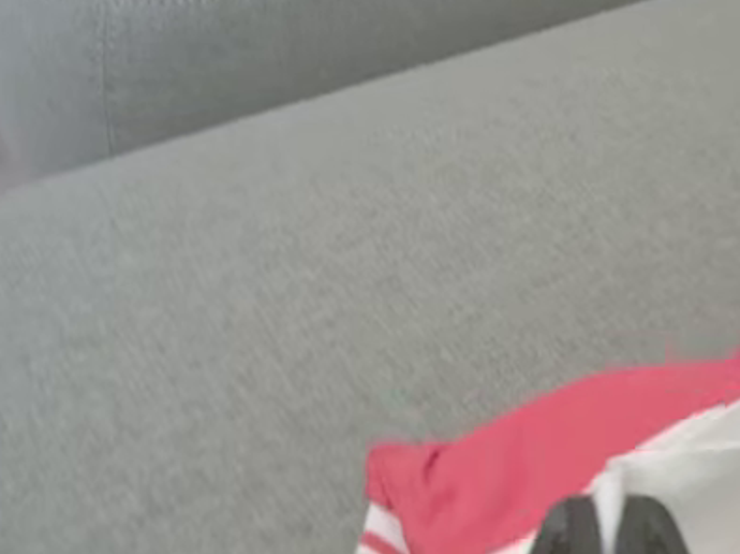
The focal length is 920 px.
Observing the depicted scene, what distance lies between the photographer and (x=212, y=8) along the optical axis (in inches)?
20.91

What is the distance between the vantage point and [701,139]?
336 mm

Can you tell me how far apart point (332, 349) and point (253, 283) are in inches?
1.54

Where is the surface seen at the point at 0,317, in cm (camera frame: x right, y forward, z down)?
(-10.5, 30.1, 1.4)

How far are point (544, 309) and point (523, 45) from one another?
17.5cm

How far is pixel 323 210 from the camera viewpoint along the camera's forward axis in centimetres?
32.5

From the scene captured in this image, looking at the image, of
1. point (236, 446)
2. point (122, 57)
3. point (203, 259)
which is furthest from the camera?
point (122, 57)

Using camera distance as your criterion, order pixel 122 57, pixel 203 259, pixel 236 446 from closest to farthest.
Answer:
pixel 236 446, pixel 203 259, pixel 122 57

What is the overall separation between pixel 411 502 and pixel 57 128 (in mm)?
417

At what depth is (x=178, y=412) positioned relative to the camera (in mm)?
262

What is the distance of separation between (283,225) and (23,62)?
1.028ft

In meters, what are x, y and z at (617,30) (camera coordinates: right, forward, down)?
(0.109, 0.415, -0.110)

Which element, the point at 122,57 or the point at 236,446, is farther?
the point at 122,57

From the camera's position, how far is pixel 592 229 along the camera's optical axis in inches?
11.93

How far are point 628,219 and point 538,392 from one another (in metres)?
0.083

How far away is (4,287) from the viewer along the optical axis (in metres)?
0.313

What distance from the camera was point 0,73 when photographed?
2.026ft

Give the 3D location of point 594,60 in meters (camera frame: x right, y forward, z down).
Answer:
(0.094, 0.392, -0.091)

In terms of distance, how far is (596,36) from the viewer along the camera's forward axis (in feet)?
1.358

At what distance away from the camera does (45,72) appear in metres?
0.561

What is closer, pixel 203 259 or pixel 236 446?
pixel 236 446

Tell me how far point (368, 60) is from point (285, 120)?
0.195 metres
